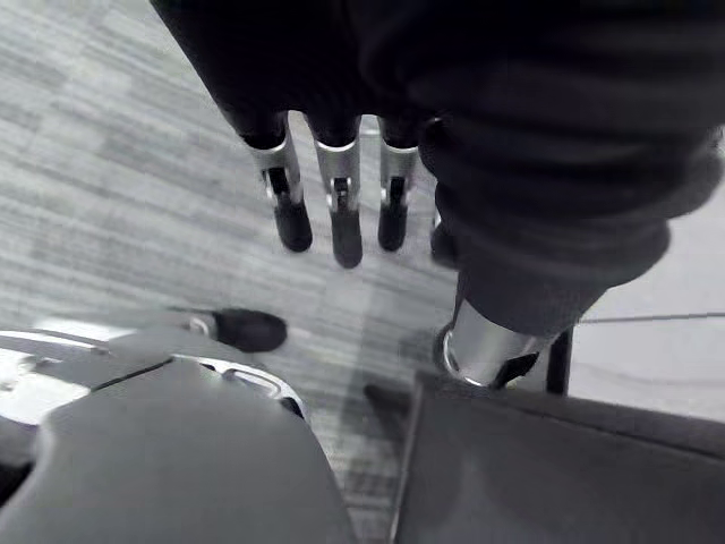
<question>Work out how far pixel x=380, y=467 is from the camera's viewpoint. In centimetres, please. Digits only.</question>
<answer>65.6</answer>
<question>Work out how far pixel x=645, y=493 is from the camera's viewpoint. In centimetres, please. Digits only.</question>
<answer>18.7</answer>
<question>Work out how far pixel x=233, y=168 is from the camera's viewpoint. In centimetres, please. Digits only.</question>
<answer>62.8</answer>
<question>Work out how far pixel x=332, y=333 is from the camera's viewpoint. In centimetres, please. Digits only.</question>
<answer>65.5</answer>
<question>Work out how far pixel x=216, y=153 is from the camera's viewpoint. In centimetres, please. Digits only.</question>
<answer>62.0</answer>
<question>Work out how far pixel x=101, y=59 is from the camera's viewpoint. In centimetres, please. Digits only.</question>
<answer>56.8</answer>
